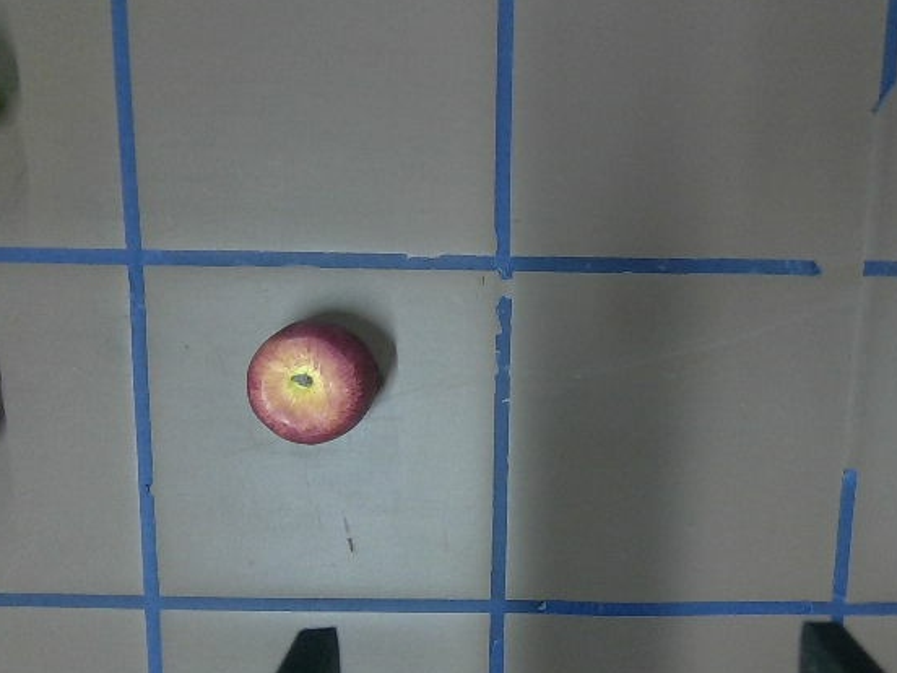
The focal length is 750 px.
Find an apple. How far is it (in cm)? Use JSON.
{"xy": [312, 379], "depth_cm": 44.0}
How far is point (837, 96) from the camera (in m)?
0.476
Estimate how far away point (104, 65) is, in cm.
47.0
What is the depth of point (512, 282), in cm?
49.3
